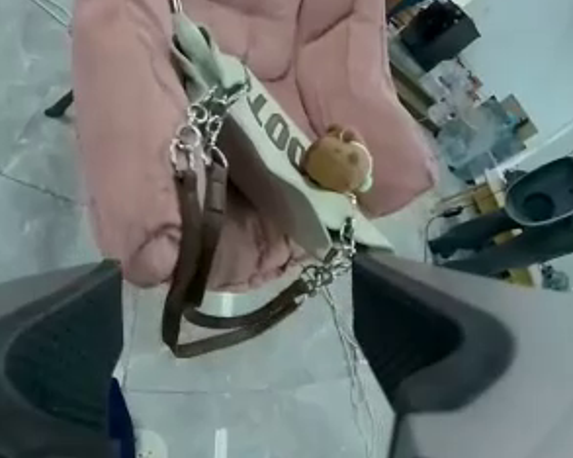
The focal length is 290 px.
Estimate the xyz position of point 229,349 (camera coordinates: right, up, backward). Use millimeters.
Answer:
(-140, -322, -799)

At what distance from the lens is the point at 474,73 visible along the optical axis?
9.924 feet

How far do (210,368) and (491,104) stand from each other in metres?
3.27

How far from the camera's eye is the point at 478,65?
2967 mm

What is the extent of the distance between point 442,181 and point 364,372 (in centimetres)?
206.5

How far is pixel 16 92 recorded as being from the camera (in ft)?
1.73

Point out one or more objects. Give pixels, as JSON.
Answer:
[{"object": "backpack", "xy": [268, 141]}]

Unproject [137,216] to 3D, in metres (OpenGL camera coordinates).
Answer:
(-0.089, 0.004, -0.168)

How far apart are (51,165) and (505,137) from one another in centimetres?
346.5

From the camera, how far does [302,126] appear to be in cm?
58.4

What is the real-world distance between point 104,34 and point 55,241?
0.57 m

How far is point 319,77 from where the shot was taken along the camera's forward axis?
1.857ft

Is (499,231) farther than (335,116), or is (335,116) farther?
(499,231)

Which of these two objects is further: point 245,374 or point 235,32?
point 245,374

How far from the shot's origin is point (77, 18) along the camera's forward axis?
0.16m

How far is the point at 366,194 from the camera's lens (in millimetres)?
567

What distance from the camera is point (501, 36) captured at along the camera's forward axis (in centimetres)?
269.4

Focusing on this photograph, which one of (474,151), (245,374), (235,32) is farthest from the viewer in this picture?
(474,151)
